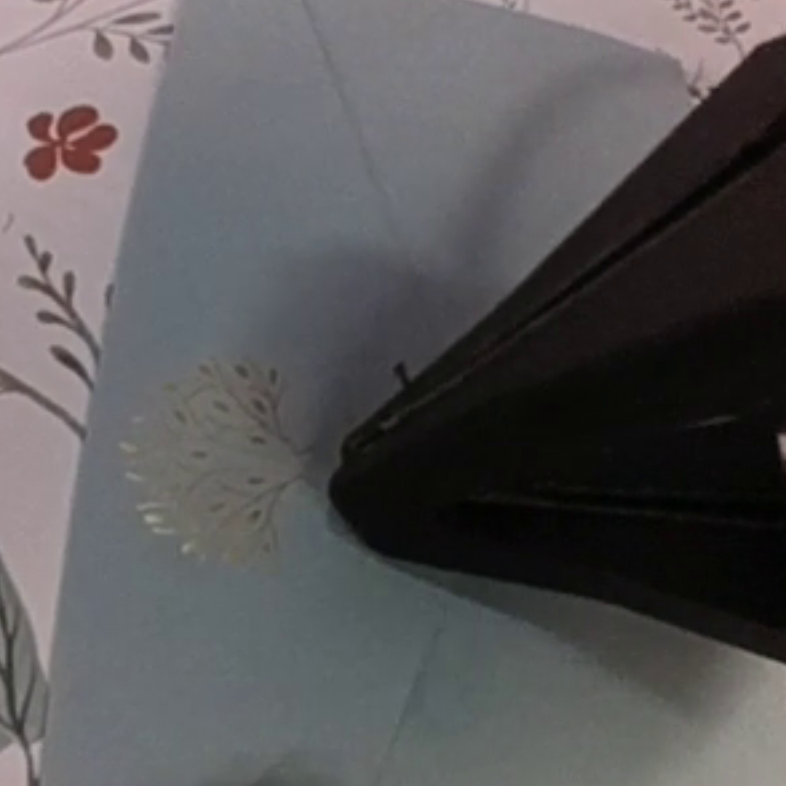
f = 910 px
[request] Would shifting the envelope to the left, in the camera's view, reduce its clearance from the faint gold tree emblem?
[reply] Yes
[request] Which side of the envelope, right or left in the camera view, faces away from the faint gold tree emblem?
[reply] Right
